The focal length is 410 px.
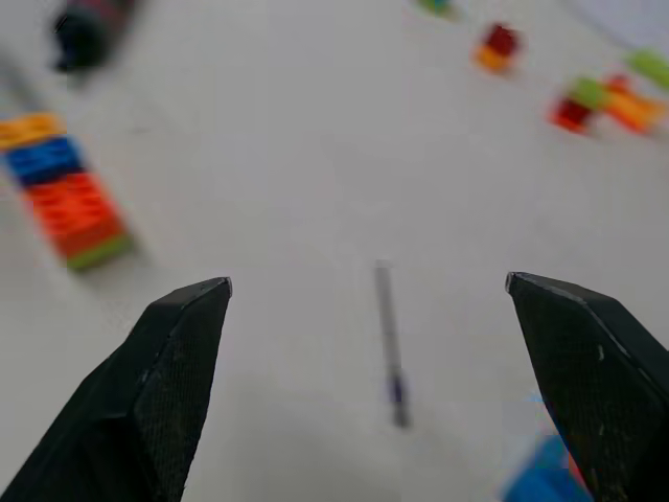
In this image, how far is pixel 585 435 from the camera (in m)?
0.072

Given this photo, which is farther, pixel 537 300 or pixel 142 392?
pixel 537 300

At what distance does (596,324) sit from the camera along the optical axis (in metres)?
0.069

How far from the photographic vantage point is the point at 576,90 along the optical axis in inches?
15.63

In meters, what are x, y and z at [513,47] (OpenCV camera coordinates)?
(0.186, -0.205, 0.413)

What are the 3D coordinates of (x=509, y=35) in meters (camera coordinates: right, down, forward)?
(0.178, -0.214, 0.405)

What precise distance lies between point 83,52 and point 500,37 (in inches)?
14.64

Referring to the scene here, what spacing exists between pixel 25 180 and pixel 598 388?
23.1 centimetres

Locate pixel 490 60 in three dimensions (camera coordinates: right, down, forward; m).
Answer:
(0.167, -0.198, 0.425)

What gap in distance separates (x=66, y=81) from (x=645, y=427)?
34.9 centimetres

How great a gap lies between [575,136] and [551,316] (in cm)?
40.4

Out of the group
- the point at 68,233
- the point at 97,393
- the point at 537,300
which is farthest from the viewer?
the point at 68,233

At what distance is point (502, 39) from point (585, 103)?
103 mm

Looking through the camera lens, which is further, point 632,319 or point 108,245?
point 108,245

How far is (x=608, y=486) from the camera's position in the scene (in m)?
0.066

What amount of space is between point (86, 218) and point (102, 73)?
156 millimetres

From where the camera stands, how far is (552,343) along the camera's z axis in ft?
0.272

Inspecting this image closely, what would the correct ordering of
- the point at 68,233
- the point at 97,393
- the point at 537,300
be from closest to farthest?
the point at 97,393
the point at 537,300
the point at 68,233

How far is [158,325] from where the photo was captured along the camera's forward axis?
70 mm

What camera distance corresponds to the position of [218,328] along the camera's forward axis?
9.4cm

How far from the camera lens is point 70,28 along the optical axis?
0.893 ft

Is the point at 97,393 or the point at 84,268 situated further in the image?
the point at 84,268

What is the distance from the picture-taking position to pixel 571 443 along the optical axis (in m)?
0.076
